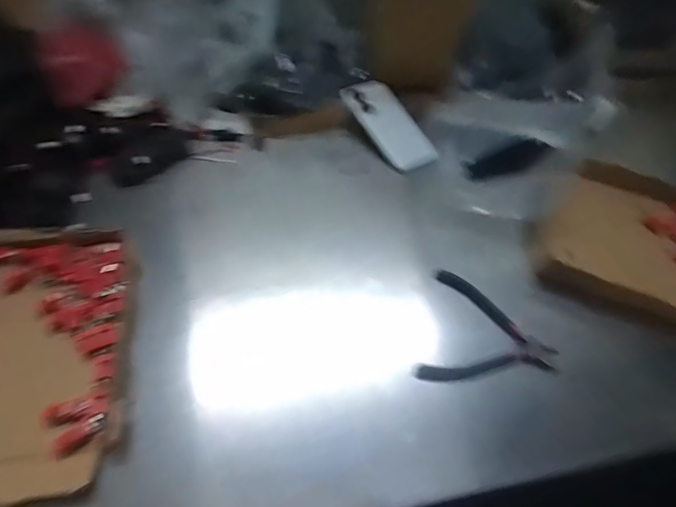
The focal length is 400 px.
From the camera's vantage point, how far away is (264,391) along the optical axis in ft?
1.947

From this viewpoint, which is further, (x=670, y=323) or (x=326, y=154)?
(x=326, y=154)

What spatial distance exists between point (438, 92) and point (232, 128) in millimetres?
371

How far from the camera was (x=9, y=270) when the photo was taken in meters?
0.423

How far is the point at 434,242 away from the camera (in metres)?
0.547

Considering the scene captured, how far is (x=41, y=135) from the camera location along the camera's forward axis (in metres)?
0.516

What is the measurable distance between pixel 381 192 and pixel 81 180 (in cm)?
41.3

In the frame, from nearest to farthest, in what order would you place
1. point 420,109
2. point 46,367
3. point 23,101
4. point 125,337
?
point 125,337, point 46,367, point 23,101, point 420,109

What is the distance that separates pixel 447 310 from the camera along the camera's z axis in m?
0.545

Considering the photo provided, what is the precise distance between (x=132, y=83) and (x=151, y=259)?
27.9 cm

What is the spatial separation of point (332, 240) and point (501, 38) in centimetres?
52.2

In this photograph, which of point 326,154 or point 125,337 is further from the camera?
point 326,154

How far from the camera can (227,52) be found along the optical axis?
58.9 cm

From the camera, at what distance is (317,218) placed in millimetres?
613

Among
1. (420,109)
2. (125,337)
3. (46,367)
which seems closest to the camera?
(125,337)

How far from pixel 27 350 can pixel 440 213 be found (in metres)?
0.517

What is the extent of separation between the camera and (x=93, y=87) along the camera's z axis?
0.572 metres

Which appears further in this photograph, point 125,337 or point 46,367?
point 46,367

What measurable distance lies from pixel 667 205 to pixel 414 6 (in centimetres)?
47.3

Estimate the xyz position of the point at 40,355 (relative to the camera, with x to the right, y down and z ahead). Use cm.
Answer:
(-33.2, 11.3, 43.4)

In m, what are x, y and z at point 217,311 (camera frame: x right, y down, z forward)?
(-0.182, 0.087, 0.595)

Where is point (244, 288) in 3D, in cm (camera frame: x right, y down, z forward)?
(-14.5, 5.5, 61.4)

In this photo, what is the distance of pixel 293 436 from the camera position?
584 millimetres
